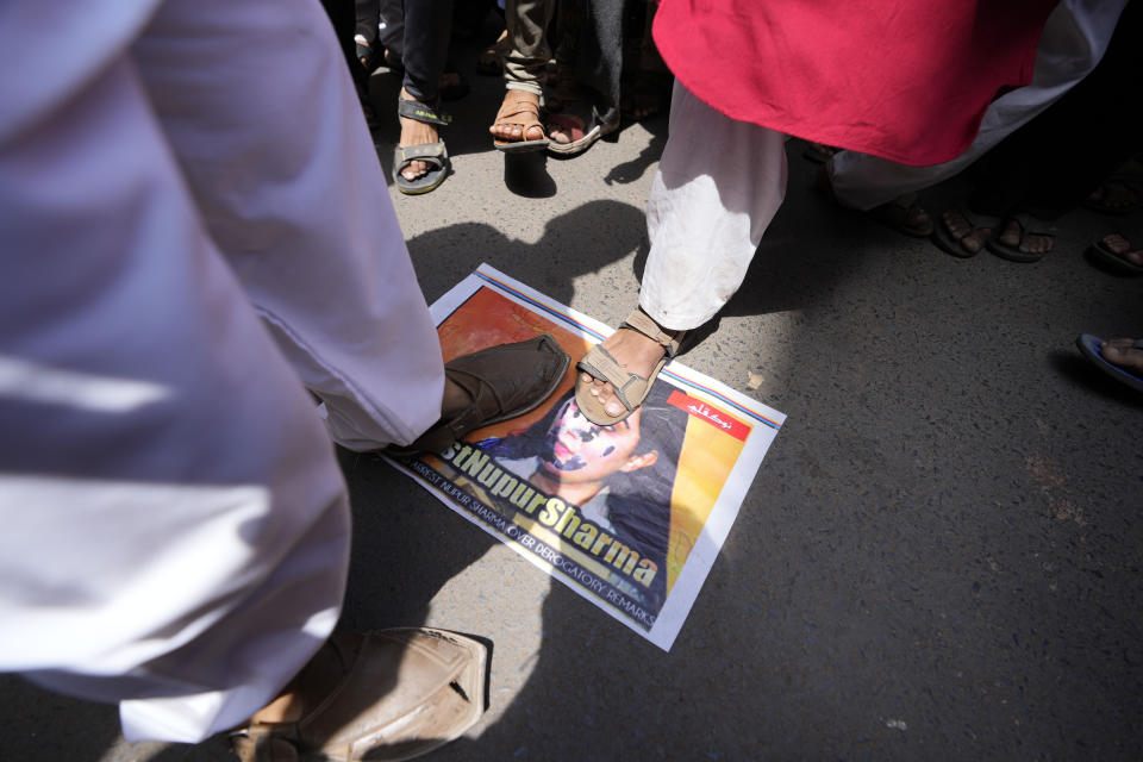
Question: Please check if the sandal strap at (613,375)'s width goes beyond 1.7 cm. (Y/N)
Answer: Y

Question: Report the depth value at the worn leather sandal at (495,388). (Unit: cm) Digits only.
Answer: 78.8

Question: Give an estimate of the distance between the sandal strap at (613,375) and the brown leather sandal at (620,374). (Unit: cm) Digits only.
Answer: 1.1

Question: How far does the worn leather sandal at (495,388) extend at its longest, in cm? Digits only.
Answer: 27.2

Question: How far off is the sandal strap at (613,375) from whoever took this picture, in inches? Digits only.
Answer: 32.7

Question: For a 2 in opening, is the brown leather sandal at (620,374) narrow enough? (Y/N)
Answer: N

